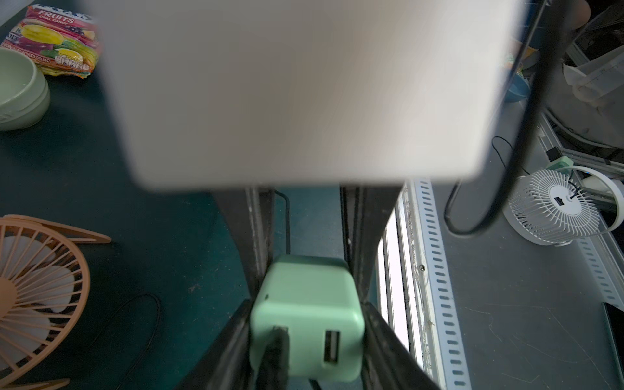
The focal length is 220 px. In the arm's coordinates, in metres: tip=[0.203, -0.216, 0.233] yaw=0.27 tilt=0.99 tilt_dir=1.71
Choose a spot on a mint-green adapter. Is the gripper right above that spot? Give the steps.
Mint-green adapter: pixel (306, 301)
Where the gripper would land: (274, 317)
Error right in the image ≈ -0.005 m (measured in the arm's xy plane; from this camera angle, the point appears right of the landing spot)
Error up in the image ≈ 0.004 m
Image right, in the arm's axes = (cos(yaw), sin(yaw)) = (cos(0.27), sin(0.27)) = (0.964, 0.267)
Image up, in the arm's axes = (-sin(yaw), cos(yaw)) = (-0.267, 0.964)
Move = error right × image right + error up × image up = -0.005 × (0.964, 0.267) + 0.004 × (-0.267, 0.964) = (-0.006, 0.003) m
Target = tip + move = (0.203, -0.216) + (-0.006, 0.003) = (0.197, -0.213) m
Length of the move = √((-0.006)² + 0.003²) = 0.007 m
Lined up (within 0.02 m)? 0.007 < 0.02, so yes
